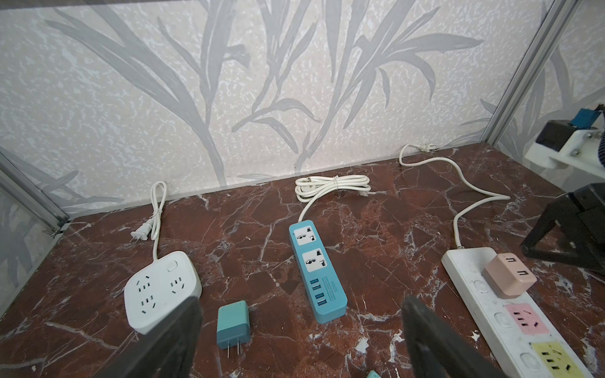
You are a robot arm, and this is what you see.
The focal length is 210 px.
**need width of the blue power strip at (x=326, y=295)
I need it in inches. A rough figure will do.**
2

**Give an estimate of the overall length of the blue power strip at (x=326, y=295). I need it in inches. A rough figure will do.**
6

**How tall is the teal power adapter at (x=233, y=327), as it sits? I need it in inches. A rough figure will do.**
1

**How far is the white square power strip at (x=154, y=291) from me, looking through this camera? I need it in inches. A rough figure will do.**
13

